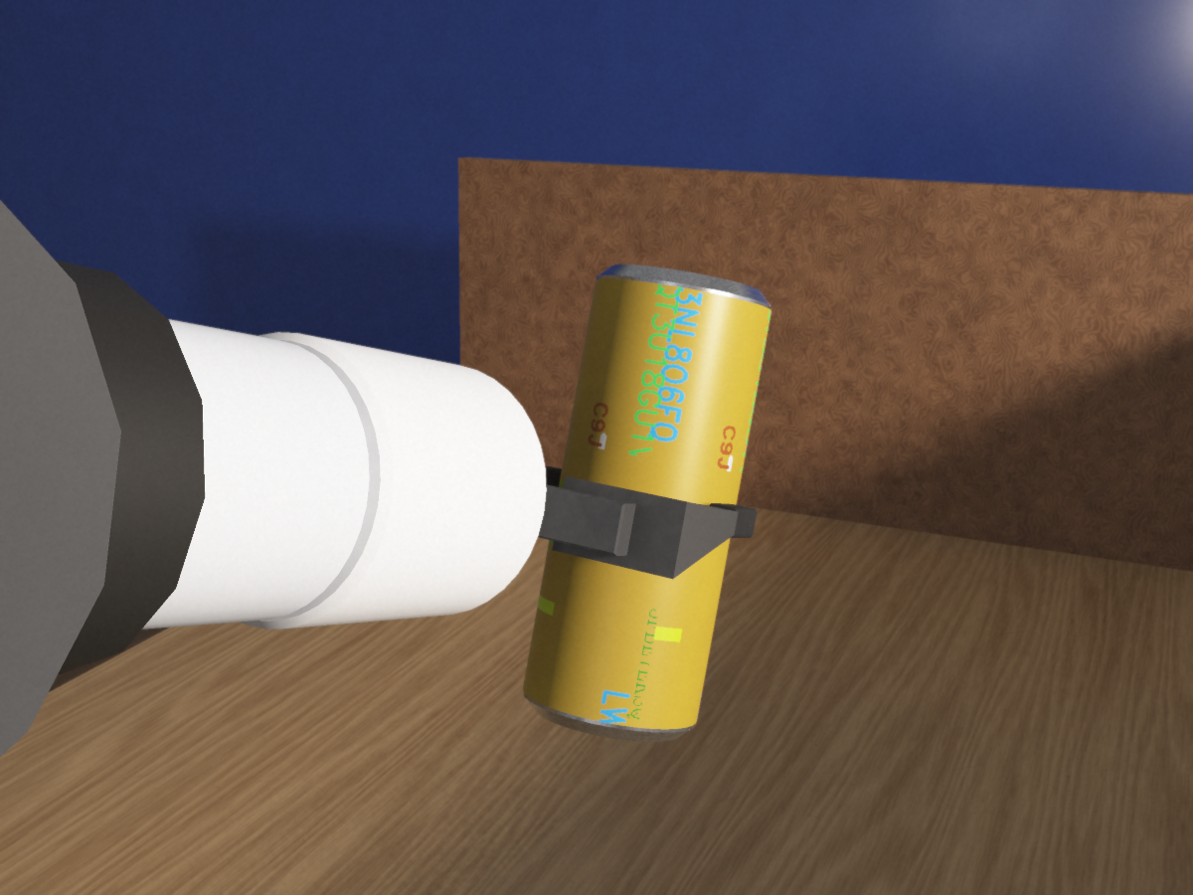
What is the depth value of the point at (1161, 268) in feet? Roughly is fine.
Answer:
4
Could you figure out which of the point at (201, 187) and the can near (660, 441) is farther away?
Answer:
point at (201, 187)
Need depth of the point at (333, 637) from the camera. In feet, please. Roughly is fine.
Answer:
4
